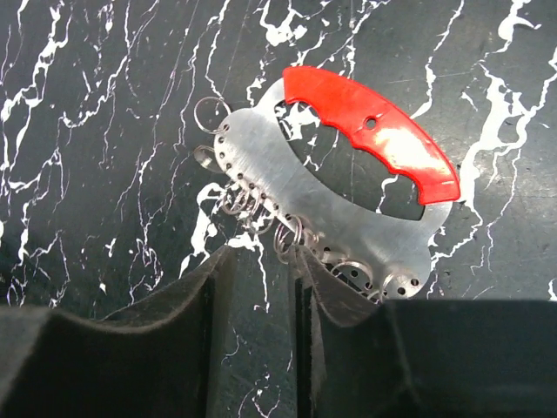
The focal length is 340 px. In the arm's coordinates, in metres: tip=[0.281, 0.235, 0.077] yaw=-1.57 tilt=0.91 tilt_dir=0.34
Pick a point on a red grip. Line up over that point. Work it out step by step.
Red grip: at (345, 104)
Going straight down, the gripper lands at: (303, 236)
Error right in the picture ≈ 0.025 m
Error up in the picture ≈ 0.074 m
Picture right, in the arm's axes = (cos(yaw), sin(yaw)) = (cos(-1.57), sin(-1.57)) = (0.001, -1.000)
Picture up, in the arm's axes = (-sin(yaw), cos(yaw)) = (1.000, 0.001)
Move = error right × picture right + error up × picture up = 0.025 × (0.001, -1.000) + 0.074 × (1.000, 0.001) = (0.074, -0.025) m
Goal = tip + move = (0.281, 0.235) + (0.074, -0.025) = (0.355, 0.210) m
Length of the move = √(0.074² + (-0.025)²) = 0.078 m
Lined up already (within 0.02 m)? 0.078 ≥ 0.02, so no
